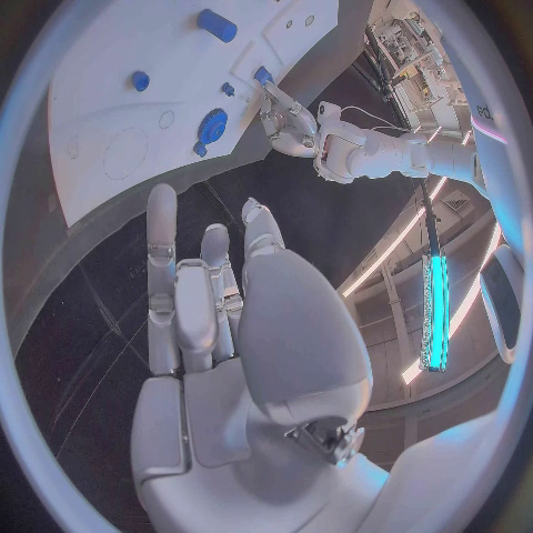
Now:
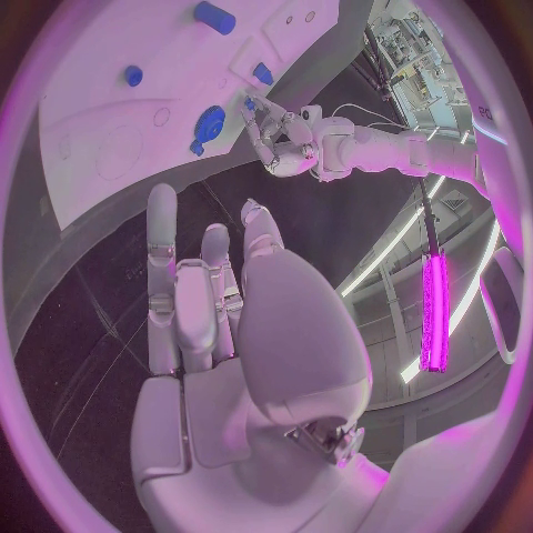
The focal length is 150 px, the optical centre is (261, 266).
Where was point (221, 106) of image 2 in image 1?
[223, 108]
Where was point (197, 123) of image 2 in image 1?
[200, 126]
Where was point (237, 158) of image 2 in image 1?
[238, 158]
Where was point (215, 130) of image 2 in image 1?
[218, 132]
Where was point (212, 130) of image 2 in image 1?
[215, 132]
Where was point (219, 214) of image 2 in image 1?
[221, 214]
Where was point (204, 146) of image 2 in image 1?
[207, 147]
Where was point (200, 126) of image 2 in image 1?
[203, 128]
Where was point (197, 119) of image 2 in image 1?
[200, 121]
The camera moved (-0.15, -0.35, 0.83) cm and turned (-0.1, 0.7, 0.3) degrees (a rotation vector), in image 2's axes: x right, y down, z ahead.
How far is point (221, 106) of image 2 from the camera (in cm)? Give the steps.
In image 1: (223, 108)
Lens distortion: too large to triangulate
Depth ≈ 20.1 cm
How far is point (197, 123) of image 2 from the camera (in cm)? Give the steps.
In image 1: (200, 126)
Lens distortion: too large to triangulate
Depth ≈ 19.2 cm
